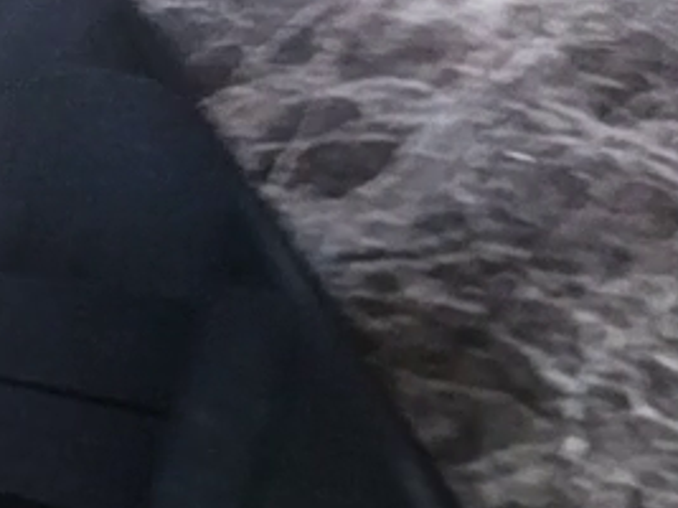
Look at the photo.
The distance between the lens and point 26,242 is 7.3 cm.
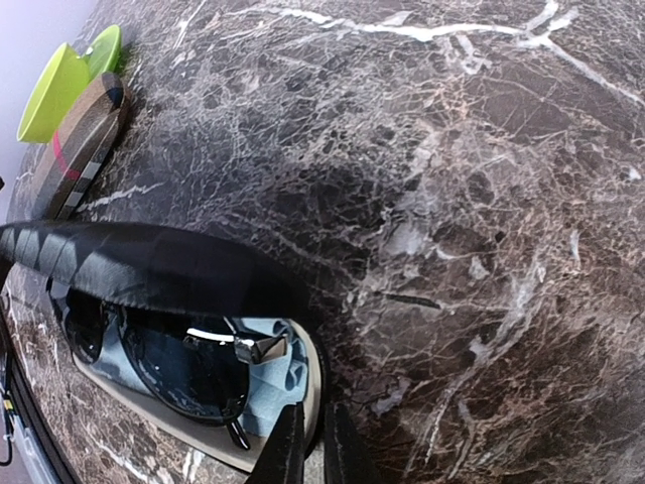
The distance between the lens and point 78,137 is 20.0 cm.
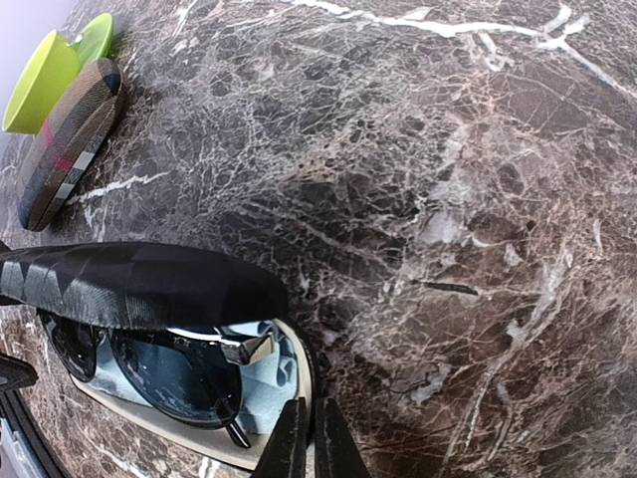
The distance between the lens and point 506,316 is 9.0 cm.
